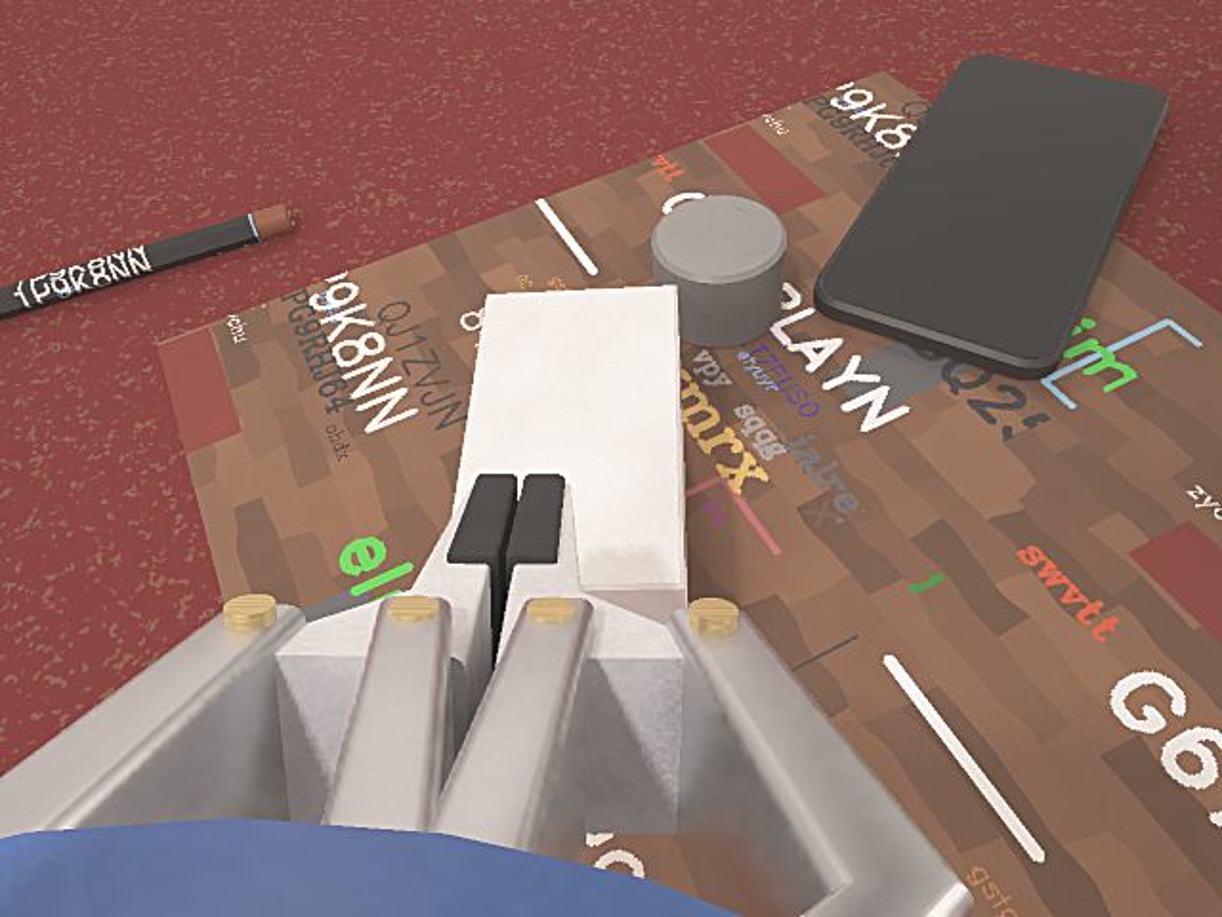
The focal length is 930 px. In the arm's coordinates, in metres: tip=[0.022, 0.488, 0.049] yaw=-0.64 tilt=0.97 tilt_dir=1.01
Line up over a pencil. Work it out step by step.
Pencil: pixel (144, 260)
Going straight down, the gripper lands at: (588, 765)
Error right in the image ≈ -0.153 m
Error up in the image ≈ 0.175 m
Image right, in the arm's axes = (cos(yaw), sin(yaw)) = (cos(-0.64), sin(-0.64)) = (0.802, -0.597)
Image up, in the arm's axes = (-sin(yaw), cos(yaw)) = (0.597, 0.802)
Move = error right × image right + error up × image up = -0.153 × (0.802, -0.597) + 0.175 × (0.597, 0.802) = (-0.018, 0.232) m
Goal = tip + move = (0.022, 0.488) + (-0.018, 0.232) = (0.004, 0.720) m
Distance to move = √((-0.018)² + 0.232²) = 0.233 m
Lined up to begin with (within 0.02 m)? 0.233 ≥ 0.02, so no
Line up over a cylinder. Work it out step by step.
Cylinder: pixel (722, 268)
Going straight down, the gripper lands at: (588, 765)
Error right in the image ≈ 0.039 m
Error up in the image ≈ 0.127 m
Image right, in the arm's axes = (cos(yaw), sin(yaw)) = (cos(-0.64), sin(-0.64)) = (0.802, -0.597)
Image up, in the arm's axes = (-sin(yaw), cos(yaw)) = (0.597, 0.802)
Move = error right × image right + error up × image up = 0.039 × (0.802, -0.597) + 0.127 × (0.597, 0.802) = (0.107, 0.079) m
Goal = tip + move = (0.022, 0.488) + (0.107, 0.079) = (0.129, 0.567) m
Distance to move = √(0.107² + 0.079²) = 0.133 m
Lined up to begin with (within 0.02 m)? 0.133 ≥ 0.02, so no
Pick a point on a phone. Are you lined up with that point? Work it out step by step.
Phone: pixel (995, 214)
Going straight down, the gripper lands at: (588, 765)
Error right in the image ≈ 0.127 m
Error up in the image ≈ 0.166 m
Image right, in the arm's axes = (cos(yaw), sin(yaw)) = (cos(-0.64), sin(-0.64)) = (0.802, -0.597)
Image up, in the arm's axes = (-sin(yaw), cos(yaw)) = (0.597, 0.802)
Move = error right × image right + error up × image up = 0.127 × (0.802, -0.597) + 0.166 × (0.597, 0.802) = (0.201, 0.057) m
Goal = tip + move = (0.022, 0.488) + (0.201, 0.057) = (0.223, 0.545) m
Distance to move = √(0.201² + 0.057²) = 0.209 m
Lined up (within 0.02 m)? 0.209 ≥ 0.02, so no
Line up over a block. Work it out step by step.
Block: pixel (592, 428)
Going straight down, the gripper lands at: (588, 765)
Error right in the image ≈ 0.006 m
Error up in the image ≈ 0.051 m
Image right, in the arm's axes = (cos(yaw), sin(yaw)) = (cos(-0.64), sin(-0.64)) = (0.802, -0.597)
Image up, in the arm's axes = (-sin(yaw), cos(yaw)) = (0.597, 0.802)
Move = error right × image right + error up × image up = 0.006 × (0.802, -0.597) + 0.051 × (0.597, 0.802) = (0.035, 0.037) m
Goal = tip + move = (0.022, 0.488) + (0.035, 0.037) = (0.057, 0.525) m
Distance to move = √(0.035² + 0.037²) = 0.051 m
Lined up to begin with (within 0.02 m)? 0.051 ≥ 0.02, so no
